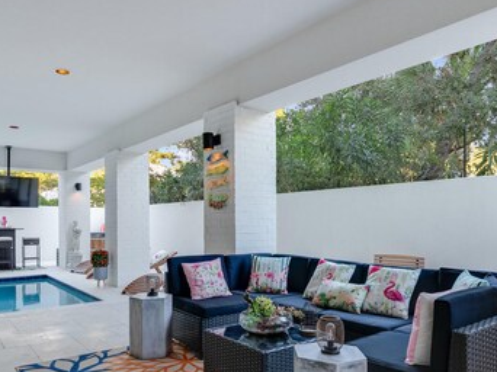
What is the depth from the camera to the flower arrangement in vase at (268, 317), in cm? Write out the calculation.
Edges: (238, 318), (291, 318)
Actual size across the view ≈ 38.1 cm
Size in pixels = 291 − 238 = 53 px
Focal length ≈ 420 px
Depth = focal length × actual size / size in pixels = 420 × 38.1 / 53 = 301.9 cm
